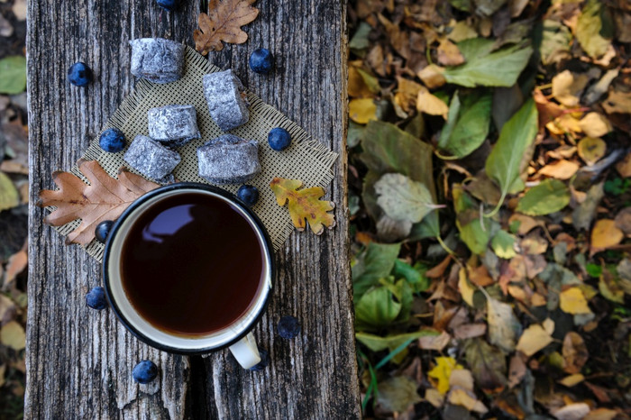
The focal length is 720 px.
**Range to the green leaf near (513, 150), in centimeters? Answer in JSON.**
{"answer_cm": 55.2}

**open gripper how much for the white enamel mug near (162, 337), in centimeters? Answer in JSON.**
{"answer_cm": 8.7}

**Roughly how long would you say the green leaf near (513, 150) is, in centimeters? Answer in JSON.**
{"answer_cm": 9.1}

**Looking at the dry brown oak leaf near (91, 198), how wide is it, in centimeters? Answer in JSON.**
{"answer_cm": 4.4}

